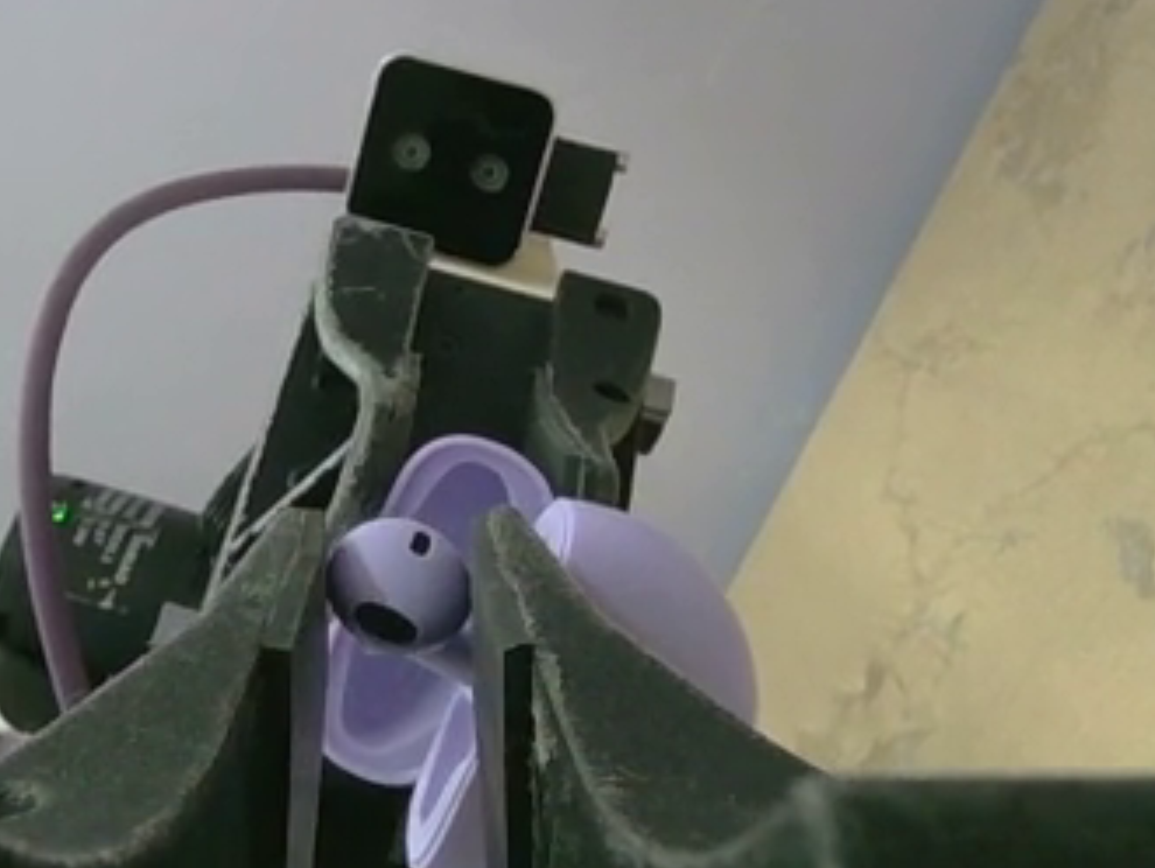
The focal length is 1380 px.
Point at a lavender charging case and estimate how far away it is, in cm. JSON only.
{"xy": [400, 708], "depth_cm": 17.3}
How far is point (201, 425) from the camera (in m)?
0.732
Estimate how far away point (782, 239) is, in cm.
72.7
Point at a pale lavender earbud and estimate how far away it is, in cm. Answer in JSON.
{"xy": [400, 593], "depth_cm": 14.9}
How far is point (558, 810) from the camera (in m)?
0.078
